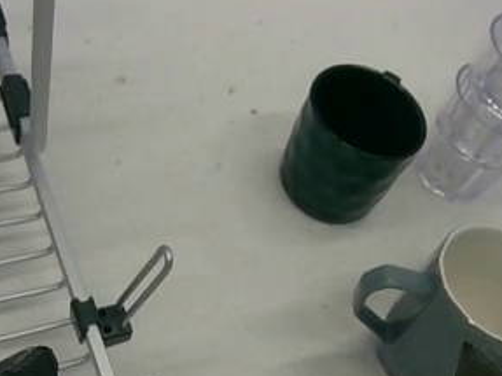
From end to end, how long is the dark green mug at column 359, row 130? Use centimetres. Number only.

11.8

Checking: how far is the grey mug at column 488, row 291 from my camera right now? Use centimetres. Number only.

42.8

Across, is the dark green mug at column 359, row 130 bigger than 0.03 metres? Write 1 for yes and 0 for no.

1

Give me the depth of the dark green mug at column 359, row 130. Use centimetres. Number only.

53.1

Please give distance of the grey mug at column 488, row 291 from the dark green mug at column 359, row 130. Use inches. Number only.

6.9

